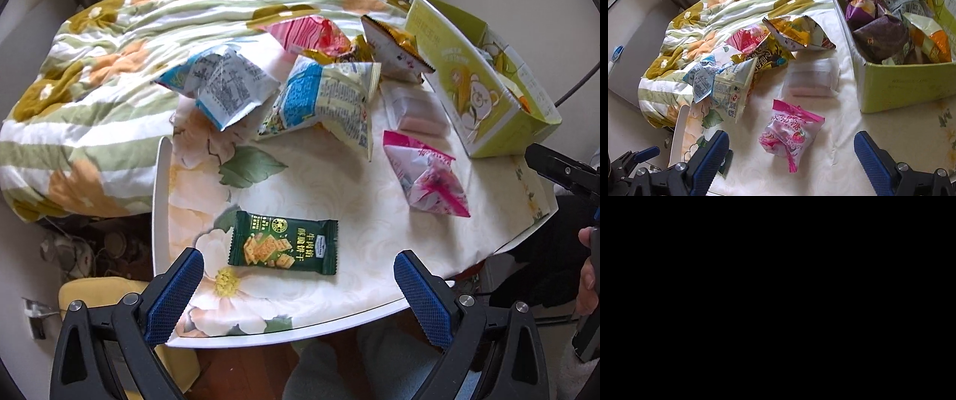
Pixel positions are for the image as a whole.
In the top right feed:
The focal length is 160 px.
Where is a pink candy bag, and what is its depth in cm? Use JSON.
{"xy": [789, 132], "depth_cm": 22.1}
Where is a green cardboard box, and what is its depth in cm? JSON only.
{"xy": [920, 82], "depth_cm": 14.2}
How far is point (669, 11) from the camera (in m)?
1.090
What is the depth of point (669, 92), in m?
0.732
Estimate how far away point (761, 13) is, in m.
0.850
